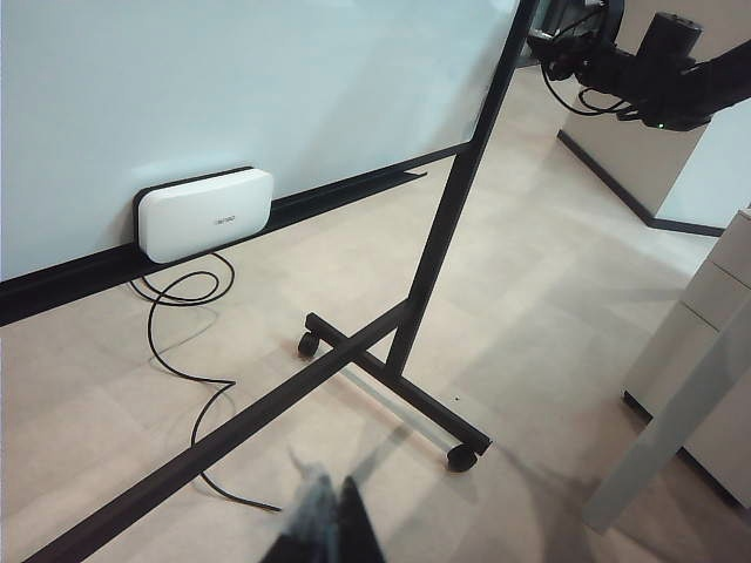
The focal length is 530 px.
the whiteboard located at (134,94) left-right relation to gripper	Left.
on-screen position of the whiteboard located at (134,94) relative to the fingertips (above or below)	Above.
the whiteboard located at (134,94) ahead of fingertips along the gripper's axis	32.4 cm.
